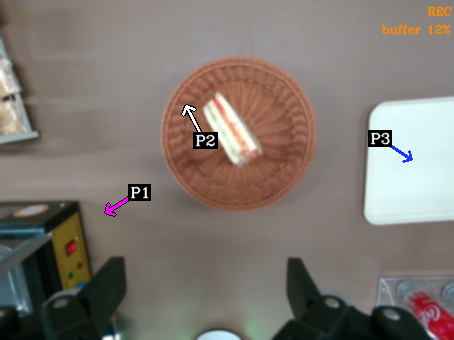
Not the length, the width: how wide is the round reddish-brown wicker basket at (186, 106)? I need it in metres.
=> 0.291 m.
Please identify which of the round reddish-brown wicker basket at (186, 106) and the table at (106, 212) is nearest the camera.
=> The round reddish-brown wicker basket.
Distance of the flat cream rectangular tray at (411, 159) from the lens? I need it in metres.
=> 0.579 m.
